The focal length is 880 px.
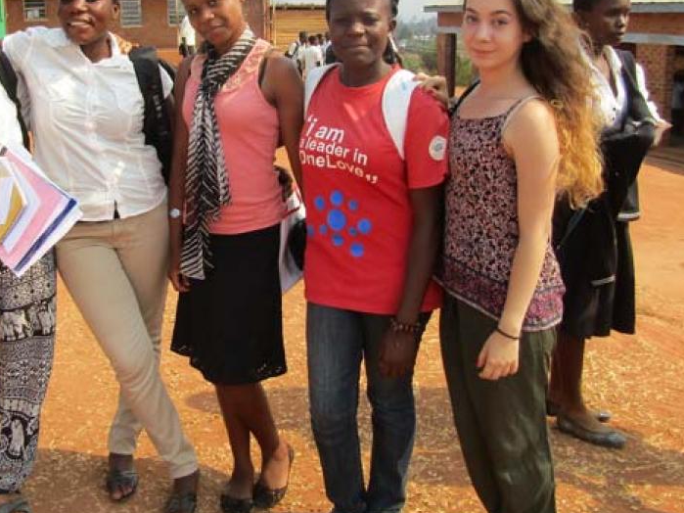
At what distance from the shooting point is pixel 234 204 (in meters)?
2.96

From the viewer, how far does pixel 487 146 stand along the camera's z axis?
8.29ft

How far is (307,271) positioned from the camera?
2928 millimetres

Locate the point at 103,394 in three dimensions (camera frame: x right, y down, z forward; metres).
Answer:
(-1.21, 0.70, 4.42)

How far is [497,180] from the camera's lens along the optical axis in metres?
2.54

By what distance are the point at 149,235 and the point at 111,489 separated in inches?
41.2

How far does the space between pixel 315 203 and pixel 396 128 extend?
377 millimetres

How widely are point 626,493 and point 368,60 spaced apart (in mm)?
2075

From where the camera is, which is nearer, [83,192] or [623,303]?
[83,192]

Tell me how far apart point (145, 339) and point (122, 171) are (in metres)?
0.61

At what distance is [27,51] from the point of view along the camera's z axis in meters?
3.01

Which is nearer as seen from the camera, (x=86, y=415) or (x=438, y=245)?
(x=438, y=245)

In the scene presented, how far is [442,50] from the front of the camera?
76.9 ft

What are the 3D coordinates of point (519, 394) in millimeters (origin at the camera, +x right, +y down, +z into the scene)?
(524, 409, 2697)

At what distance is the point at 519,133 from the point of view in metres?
2.46

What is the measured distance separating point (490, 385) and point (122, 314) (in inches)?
51.2

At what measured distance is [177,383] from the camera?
4.60 m

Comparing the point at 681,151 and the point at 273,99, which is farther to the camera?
the point at 681,151

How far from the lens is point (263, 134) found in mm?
2931

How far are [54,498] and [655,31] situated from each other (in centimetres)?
1571

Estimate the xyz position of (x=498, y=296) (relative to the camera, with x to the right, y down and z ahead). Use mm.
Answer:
(454, 115, 2632)

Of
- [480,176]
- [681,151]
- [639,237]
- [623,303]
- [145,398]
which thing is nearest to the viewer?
[480,176]

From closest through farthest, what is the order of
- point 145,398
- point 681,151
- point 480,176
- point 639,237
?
point 480,176, point 145,398, point 639,237, point 681,151
